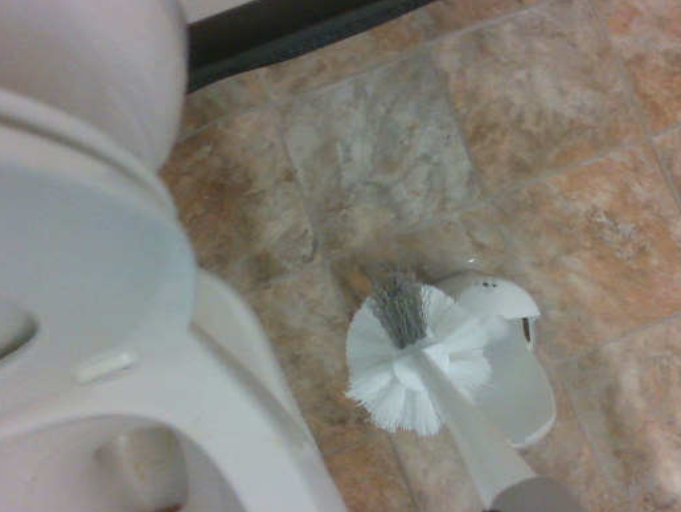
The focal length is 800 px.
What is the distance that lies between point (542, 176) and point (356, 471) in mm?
392

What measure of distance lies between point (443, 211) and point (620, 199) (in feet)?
0.660

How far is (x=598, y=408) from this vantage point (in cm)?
87.7

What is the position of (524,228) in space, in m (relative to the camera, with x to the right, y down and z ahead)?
(0.210, -0.032, 0.911)

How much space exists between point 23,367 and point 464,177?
585 millimetres

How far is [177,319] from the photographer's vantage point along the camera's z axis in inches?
18.36

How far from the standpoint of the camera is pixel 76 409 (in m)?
0.534

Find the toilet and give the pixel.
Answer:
(65, 254)

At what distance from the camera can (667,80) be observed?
0.928 m

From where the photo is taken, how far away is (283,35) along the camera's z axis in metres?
0.928

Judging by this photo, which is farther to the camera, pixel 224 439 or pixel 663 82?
pixel 663 82

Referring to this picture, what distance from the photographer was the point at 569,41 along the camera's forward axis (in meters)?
0.938

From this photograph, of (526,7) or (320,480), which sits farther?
(526,7)

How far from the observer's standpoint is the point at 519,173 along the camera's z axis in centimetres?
92.0

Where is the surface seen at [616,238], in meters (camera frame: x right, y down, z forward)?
(0.312, -0.020, 0.903)

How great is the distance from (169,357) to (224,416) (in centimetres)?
5.3

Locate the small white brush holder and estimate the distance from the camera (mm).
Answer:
(520, 372), 806 mm

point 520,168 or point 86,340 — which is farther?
point 520,168

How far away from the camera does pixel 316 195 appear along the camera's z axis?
929mm
